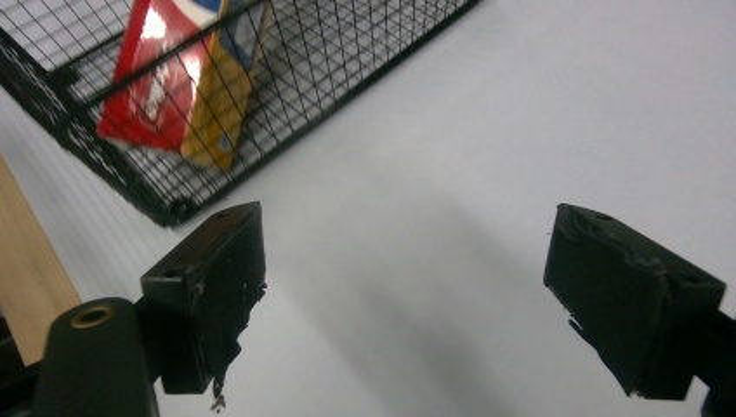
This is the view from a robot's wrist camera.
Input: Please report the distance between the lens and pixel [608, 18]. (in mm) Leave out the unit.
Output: 303
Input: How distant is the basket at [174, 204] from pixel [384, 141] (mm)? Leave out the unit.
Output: 141
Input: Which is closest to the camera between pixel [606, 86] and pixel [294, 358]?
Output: pixel [294, 358]
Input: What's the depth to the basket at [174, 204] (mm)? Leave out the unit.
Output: 235
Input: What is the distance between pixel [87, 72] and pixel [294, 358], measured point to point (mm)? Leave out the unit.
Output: 289
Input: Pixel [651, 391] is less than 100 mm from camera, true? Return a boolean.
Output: True
